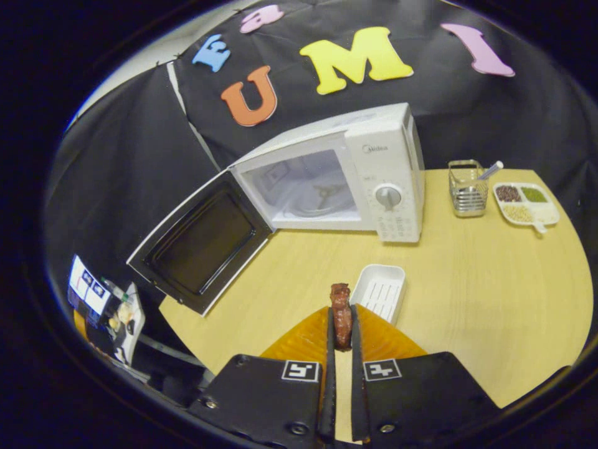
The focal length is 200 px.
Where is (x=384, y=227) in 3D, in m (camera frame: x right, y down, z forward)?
(0.153, 0.005, 0.333)

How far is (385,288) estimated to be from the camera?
0.904 ft

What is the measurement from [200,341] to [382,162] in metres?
0.582

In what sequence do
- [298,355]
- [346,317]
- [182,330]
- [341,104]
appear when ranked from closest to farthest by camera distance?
[298,355] < [346,317] < [182,330] < [341,104]

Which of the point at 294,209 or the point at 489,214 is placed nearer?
the point at 489,214

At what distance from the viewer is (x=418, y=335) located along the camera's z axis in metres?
0.204

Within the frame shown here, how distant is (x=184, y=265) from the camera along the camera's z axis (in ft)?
1.339

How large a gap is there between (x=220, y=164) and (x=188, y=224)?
31.34 inches

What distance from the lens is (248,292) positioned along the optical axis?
44.0 centimetres

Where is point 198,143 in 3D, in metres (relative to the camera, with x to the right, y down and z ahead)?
(-0.604, -0.522, 0.959)

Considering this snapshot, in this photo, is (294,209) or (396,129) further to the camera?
(294,209)

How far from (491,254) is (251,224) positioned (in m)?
0.560

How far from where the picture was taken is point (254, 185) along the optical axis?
0.519 meters

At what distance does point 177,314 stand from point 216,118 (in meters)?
0.986

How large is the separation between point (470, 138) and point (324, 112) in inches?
20.94

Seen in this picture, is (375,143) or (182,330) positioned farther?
(182,330)

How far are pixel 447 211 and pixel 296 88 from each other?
697mm

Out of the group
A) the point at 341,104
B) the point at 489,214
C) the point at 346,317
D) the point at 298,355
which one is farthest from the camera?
the point at 341,104

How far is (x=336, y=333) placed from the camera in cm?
10.5

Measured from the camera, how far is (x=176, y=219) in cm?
38.6

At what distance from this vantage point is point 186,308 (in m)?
0.495

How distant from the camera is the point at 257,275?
47.6 cm

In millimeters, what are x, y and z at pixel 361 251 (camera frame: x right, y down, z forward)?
(127, 63, 389)
